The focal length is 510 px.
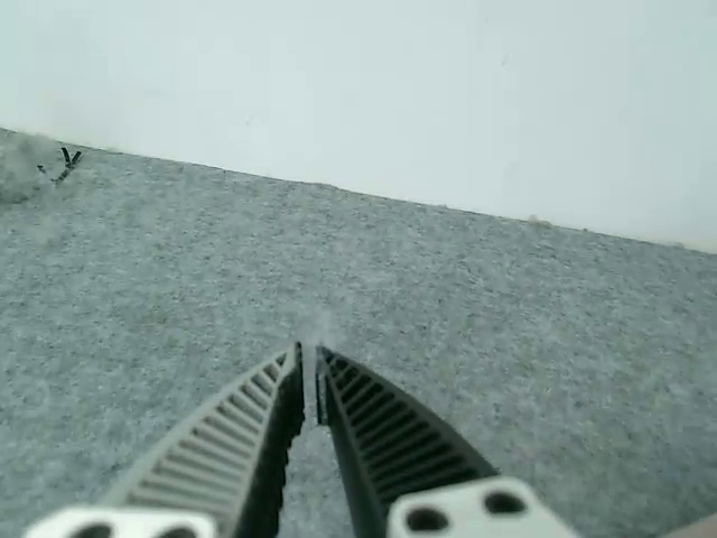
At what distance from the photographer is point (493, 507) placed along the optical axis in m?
0.07

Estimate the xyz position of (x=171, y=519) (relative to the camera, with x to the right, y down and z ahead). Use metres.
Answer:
(-0.023, 0.034, 0.068)

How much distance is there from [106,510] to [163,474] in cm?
1.2

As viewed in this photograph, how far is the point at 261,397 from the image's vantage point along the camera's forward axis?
0.10 metres

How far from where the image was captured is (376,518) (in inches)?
2.92

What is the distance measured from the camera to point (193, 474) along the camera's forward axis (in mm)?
82

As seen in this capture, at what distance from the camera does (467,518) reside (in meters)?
0.07

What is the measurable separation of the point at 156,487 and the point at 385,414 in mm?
41

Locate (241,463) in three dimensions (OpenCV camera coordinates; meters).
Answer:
(-0.017, 0.033, 0.084)

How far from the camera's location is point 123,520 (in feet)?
0.22

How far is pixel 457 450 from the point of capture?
0.09 meters

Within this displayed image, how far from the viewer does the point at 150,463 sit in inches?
3.32
